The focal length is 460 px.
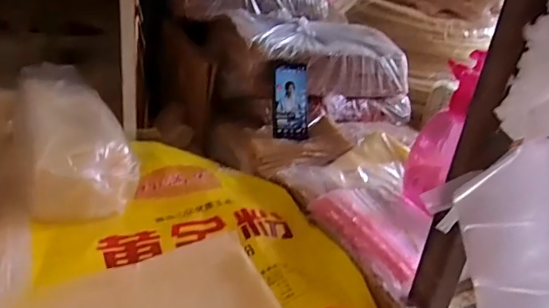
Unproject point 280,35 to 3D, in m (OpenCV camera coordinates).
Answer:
(0.014, -0.266, 1.040)

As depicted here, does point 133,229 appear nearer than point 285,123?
Yes

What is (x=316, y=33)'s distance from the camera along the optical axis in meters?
1.091

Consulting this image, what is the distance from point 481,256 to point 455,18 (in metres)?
1.182

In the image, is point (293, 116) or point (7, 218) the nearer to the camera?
point (7, 218)

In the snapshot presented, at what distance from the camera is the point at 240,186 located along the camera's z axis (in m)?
0.794

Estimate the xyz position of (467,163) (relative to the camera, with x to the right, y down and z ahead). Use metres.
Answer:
(0.199, 0.010, 0.478)

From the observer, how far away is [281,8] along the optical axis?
1237mm

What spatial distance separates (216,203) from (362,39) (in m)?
0.601

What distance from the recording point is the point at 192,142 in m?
0.997

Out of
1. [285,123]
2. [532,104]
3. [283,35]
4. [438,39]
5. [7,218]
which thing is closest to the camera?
[532,104]

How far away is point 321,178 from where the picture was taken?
770 millimetres

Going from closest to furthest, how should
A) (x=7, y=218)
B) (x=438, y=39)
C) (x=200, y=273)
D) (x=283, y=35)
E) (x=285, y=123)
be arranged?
(x=200, y=273) → (x=7, y=218) → (x=285, y=123) → (x=283, y=35) → (x=438, y=39)

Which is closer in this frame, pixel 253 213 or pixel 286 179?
pixel 253 213

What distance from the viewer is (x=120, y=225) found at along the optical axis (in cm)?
67.3

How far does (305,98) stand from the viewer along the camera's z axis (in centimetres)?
95.8

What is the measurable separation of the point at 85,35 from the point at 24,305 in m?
0.881

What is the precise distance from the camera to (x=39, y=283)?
0.560 m

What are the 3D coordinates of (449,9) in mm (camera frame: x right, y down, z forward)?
(551, -455, 1457)

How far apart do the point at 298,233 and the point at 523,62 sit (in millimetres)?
410

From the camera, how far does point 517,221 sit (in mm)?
419

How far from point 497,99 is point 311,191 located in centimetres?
38.0

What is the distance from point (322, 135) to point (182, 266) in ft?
1.455
